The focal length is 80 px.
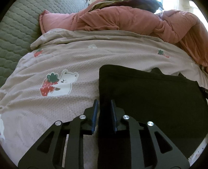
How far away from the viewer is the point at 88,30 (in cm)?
33.0

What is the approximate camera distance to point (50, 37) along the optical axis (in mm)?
295

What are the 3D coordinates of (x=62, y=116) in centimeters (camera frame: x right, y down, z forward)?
(-7.0, 5.7, 11.6)

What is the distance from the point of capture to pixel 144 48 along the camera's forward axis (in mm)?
287

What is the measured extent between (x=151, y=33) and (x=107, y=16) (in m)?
0.26

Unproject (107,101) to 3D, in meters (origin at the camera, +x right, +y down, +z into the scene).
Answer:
(0.005, 0.030, 0.124)

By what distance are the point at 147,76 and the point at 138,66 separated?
0.06 metres

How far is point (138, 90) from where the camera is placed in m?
0.14

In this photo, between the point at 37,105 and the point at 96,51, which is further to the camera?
the point at 96,51

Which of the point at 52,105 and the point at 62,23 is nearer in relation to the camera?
the point at 52,105

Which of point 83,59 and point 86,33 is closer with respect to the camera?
point 83,59

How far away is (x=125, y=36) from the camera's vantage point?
330 mm

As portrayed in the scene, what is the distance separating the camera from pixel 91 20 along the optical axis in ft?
0.96

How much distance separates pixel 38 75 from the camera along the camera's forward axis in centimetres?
16.9

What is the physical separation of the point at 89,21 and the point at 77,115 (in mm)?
395

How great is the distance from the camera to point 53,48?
0.28 meters

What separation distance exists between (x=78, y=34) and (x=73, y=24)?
0.363 feet
